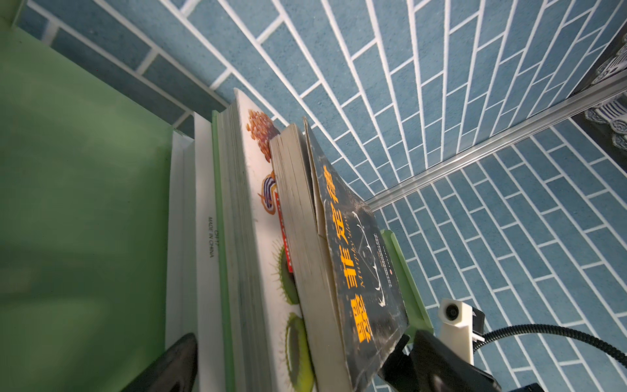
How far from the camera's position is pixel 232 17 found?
0.727 feet

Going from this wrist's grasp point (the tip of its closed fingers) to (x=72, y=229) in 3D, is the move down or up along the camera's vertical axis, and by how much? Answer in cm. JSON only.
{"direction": "up", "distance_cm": 4.5}

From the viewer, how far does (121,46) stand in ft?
0.719

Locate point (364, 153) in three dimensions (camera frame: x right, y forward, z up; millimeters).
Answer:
(136, 500, 128)

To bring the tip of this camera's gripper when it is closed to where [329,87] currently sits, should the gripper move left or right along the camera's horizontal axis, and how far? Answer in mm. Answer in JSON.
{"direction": "right", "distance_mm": 37}

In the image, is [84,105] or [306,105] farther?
[306,105]

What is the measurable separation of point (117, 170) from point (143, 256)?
1.93 inches

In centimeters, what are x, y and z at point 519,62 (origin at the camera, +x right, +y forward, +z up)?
(37.2, 38.3, 24.7)

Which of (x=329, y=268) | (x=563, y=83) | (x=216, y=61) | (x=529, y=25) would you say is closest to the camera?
(x=329, y=268)

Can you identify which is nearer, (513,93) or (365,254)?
(365,254)

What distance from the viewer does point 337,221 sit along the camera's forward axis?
166 millimetres

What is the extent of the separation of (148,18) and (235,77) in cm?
9.2

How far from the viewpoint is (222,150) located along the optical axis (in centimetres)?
15.2

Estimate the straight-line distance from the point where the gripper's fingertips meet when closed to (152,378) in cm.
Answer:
5.4

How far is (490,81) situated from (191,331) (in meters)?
0.572

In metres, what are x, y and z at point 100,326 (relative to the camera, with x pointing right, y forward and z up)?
(-0.086, 0.092, -0.043)

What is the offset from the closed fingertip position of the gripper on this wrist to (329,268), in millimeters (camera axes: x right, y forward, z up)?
(14, 26, 23)

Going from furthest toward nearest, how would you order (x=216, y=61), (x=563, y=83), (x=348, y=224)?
(x=563, y=83) > (x=216, y=61) > (x=348, y=224)

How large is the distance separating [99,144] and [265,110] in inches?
9.45

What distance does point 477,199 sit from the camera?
60.5 cm

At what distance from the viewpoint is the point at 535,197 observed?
0.543 m

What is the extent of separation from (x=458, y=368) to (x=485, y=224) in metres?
0.670

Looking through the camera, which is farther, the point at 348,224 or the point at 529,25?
the point at 529,25

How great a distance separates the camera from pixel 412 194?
2.286 feet

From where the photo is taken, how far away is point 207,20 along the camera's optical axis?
0.717 feet

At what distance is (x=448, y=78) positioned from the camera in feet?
1.216

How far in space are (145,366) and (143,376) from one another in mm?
46
